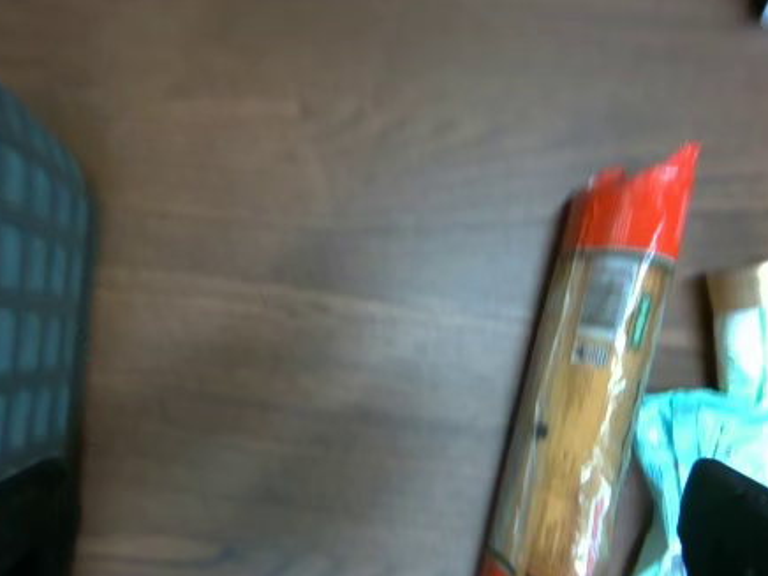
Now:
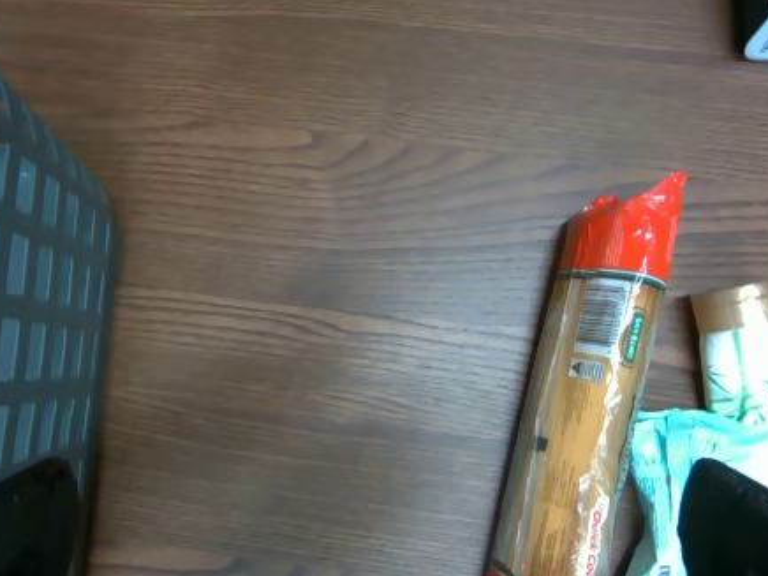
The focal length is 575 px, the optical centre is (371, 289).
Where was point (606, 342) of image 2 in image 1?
[612, 325]
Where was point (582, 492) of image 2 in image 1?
[583, 481]
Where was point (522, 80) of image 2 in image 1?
[524, 45]
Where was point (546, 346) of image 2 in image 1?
[548, 329]
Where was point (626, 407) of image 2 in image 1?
[630, 394]
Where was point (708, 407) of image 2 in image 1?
[721, 388]
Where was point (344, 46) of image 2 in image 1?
[334, 10]
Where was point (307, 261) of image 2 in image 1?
[296, 240]
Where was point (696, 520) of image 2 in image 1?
on the gripper
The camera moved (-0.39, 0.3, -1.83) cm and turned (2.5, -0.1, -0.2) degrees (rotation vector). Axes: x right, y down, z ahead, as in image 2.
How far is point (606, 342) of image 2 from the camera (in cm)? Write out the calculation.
Same point in image 1: (612, 325)
Lens distortion: small
Without the rotation = (612, 325) rotated by (-2.5, 0.1, 0.2) degrees = (614, 351)
Shift in y = 351 − 342 = 9 px, too small to triangulate
Depth by eye ≈ 32.1 cm
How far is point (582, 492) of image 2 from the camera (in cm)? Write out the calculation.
Same point in image 1: (583, 481)
Lens distortion: small
Without the rotation = (583, 481) rotated by (-2.5, 0.1, 0.2) degrees = (587, 510)
Shift in y = 510 − 492 = 18 px
Pixels from centre = 510 − 289 = 221 px
Depth = (focal length × move down − pixels from centre × move ahead) ÷ shift = (575 × 0.3 − 221 × (-1.83)) ÷ 18 = (172.5 − (-404.43)) ÷ 18 = 576.93 ÷ 18 = 32.1 cm
